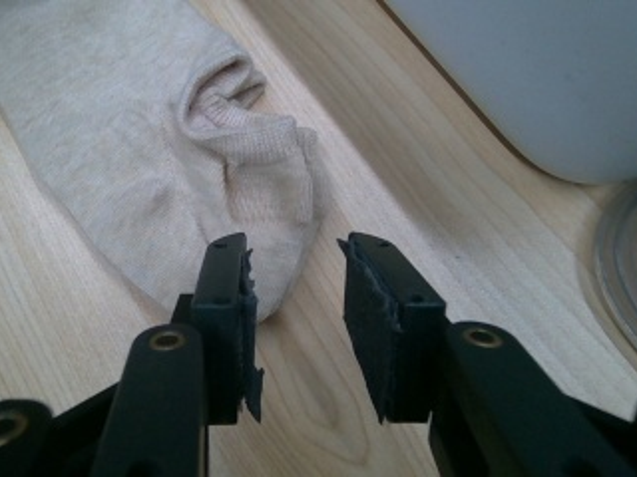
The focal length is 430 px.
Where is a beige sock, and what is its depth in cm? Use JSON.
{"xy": [128, 84], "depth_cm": 16.6}
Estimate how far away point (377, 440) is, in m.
0.133
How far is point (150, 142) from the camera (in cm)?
16.0
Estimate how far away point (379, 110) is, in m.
0.161
